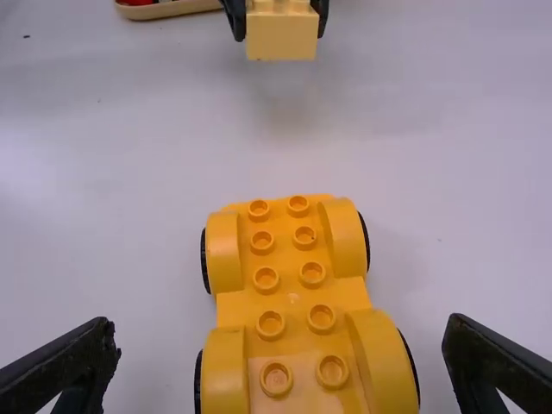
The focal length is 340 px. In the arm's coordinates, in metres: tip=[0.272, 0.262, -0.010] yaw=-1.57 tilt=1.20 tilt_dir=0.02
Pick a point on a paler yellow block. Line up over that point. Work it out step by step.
Paler yellow block: pixel (282, 26)
Where the gripper would land: (280, 346)
Error right in the picture ≈ 0.004 m
Error up in the picture ≈ 0.119 m
Picture right, in the arm's axes = (cos(yaw), sin(yaw)) = (cos(-1.57), sin(-1.57)) = (0.001, -1.000)
Picture up, in the arm's axes = (-sin(yaw), cos(yaw)) = (1.000, 0.001)
Move = error right × picture right + error up × picture up = 0.004 × (0.001, -1.000) + 0.119 × (1.000, 0.001) = (0.119, -0.004) m
Goal = tip + move = (0.272, 0.262) + (0.119, -0.004) = (0.391, 0.258) m
Distance to move = √(0.119² + (-0.004)²) = 0.119 m
Lined up to begin with (within 0.02 m)? 0.119 ≥ 0.02, so no
